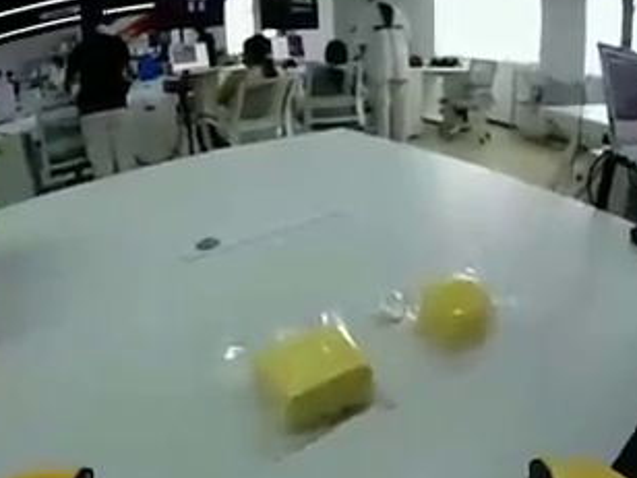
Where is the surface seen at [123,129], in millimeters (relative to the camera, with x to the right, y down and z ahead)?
(-1339, -771, 2744)

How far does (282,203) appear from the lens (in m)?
0.821

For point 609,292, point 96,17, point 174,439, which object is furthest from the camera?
point 96,17

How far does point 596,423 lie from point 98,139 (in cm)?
307.3

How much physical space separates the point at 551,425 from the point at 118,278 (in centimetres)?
58.0

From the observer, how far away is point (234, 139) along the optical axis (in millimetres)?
2830

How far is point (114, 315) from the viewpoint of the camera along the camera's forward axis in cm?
50.7

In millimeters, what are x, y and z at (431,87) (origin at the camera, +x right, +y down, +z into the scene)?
(1270, -1718, 4644)

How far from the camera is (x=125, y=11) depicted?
5.610 metres

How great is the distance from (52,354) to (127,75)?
2727 mm

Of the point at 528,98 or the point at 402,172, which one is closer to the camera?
the point at 402,172

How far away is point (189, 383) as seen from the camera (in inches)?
15.76

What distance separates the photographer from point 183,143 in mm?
3380

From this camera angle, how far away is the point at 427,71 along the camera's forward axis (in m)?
4.414

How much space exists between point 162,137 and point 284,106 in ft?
3.271

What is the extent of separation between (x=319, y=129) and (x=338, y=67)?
551mm

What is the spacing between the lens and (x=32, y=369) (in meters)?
0.408

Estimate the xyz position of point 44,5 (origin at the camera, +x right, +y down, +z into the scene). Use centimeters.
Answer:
(-393.5, -347.5, 477.8)

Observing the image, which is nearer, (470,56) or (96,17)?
(96,17)

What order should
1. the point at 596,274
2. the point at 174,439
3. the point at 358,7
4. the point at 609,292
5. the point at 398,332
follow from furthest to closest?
the point at 358,7 → the point at 596,274 → the point at 609,292 → the point at 398,332 → the point at 174,439

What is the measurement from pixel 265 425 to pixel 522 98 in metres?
5.125

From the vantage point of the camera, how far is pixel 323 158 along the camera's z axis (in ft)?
3.644

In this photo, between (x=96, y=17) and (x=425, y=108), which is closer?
(x=96, y=17)
